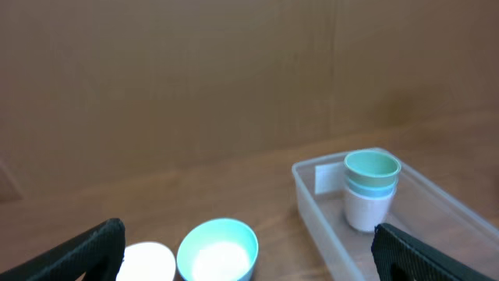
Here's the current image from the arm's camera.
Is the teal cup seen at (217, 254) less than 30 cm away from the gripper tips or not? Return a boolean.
False

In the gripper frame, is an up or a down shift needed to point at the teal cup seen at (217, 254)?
Down

